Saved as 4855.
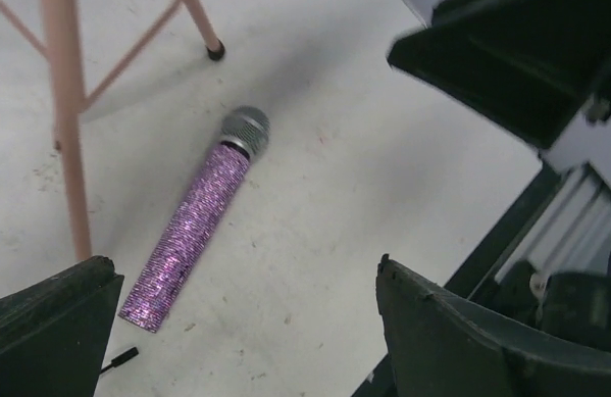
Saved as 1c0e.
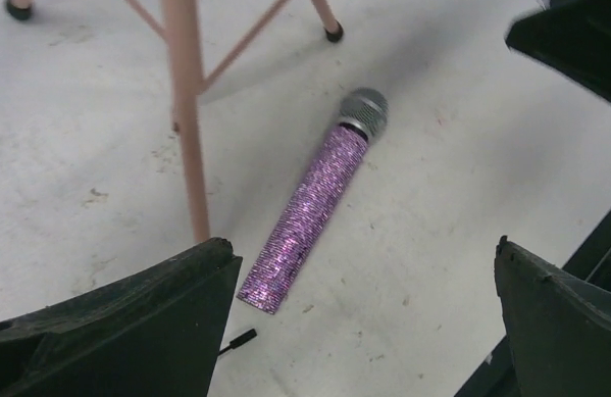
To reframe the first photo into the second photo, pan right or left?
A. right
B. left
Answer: B
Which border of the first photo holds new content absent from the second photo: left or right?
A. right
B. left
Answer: A
